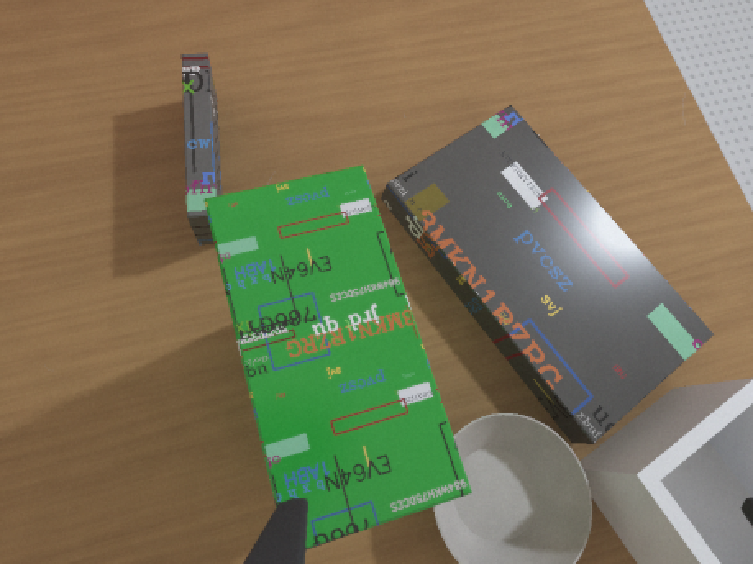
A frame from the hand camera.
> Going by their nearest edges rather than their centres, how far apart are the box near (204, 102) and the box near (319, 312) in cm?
4.9 centimeters.
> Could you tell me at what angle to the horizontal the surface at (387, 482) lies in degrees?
0 deg.
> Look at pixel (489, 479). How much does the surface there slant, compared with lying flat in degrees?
0 deg.
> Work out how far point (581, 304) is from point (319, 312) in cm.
22.6 centimeters.
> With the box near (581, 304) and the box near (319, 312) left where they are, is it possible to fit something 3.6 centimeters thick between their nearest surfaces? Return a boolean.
True
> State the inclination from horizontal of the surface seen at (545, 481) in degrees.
55 deg.
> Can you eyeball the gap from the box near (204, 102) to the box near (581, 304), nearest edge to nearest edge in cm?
10.2 centimeters.
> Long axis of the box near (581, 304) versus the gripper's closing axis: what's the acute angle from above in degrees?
54 deg.
